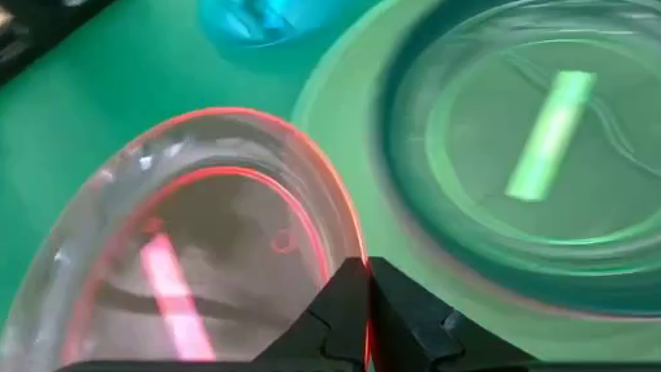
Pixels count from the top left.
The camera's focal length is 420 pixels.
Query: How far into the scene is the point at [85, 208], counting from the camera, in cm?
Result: 17.2 centimeters.
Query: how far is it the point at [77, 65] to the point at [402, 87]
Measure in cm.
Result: 35.2 centimeters.
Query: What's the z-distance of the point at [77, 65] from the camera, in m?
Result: 0.419 meters.
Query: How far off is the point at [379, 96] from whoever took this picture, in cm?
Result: 22.9 centimeters.
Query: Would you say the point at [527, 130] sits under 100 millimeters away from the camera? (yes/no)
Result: No.
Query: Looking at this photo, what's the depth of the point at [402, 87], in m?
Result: 0.237 meters.
